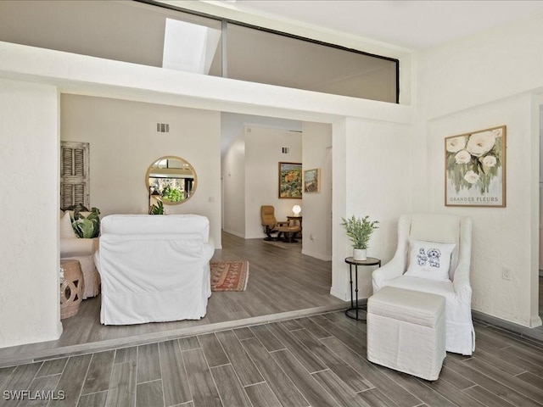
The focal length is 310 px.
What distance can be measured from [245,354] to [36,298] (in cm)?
174

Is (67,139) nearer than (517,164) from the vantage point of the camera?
No

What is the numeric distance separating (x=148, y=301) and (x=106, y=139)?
4.58 metres

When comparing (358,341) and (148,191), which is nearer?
(358,341)

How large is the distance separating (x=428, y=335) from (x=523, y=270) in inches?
57.8

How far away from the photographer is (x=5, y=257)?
242 cm

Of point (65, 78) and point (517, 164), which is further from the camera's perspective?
point (517, 164)

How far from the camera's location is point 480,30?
3047mm

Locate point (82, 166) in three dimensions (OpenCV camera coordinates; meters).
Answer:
(-3.70, -0.72, 6.07)

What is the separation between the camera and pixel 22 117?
243 centimetres

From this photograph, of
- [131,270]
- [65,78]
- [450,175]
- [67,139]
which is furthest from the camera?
[67,139]

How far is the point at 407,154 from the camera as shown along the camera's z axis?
12.7ft

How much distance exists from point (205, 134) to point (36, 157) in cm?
482

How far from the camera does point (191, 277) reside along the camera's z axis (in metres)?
2.96

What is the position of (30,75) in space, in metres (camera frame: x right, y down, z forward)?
(-1.78, -0.95, 2.30)

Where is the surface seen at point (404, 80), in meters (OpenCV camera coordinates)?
(1.66, -1.53, 3.87)

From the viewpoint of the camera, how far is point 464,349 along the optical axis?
95.2 inches

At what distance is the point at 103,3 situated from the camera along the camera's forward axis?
2914 millimetres

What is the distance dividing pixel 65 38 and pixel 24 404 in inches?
112

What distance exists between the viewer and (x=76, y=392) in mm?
1988

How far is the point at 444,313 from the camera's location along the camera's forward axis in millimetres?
2336

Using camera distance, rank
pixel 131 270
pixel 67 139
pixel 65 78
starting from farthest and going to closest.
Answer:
pixel 67 139 → pixel 131 270 → pixel 65 78

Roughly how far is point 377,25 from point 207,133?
15.6ft
